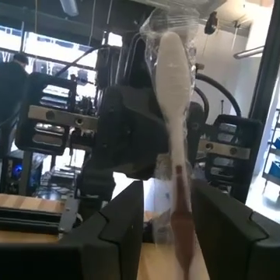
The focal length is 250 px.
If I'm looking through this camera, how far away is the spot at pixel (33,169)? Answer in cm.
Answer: 208.4
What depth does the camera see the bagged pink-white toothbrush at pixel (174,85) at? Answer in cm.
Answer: 11.0
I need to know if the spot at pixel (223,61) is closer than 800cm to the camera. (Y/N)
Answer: Y
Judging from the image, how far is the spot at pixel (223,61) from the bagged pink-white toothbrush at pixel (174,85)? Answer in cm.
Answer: 481.4
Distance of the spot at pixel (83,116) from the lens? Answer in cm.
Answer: 18.3
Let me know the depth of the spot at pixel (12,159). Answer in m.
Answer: 2.243
